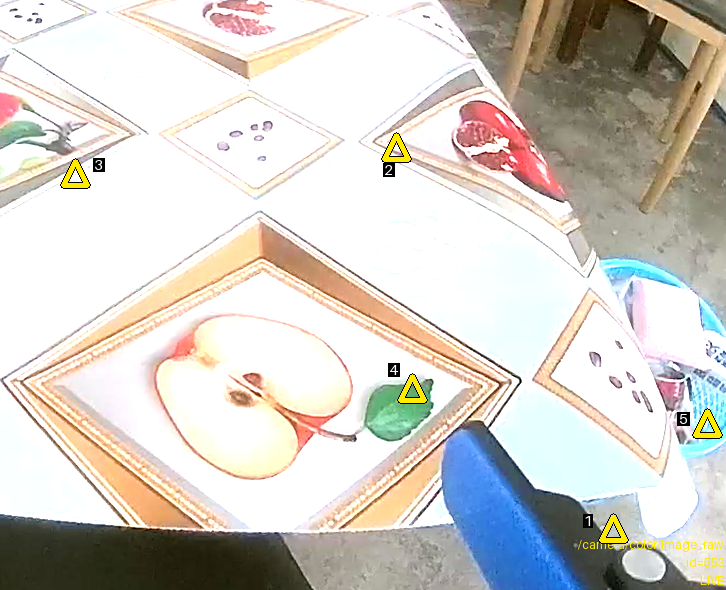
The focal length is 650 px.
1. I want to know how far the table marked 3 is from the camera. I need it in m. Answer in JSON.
{"result_m": 0.276}
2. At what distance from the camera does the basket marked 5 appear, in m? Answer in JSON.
{"result_m": 0.668}
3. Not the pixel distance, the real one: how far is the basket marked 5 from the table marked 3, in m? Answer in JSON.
{"result_m": 0.696}
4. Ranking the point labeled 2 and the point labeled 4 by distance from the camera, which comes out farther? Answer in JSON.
{"result": "point labeled 2"}
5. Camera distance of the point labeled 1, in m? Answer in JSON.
{"result_m": 0.750}
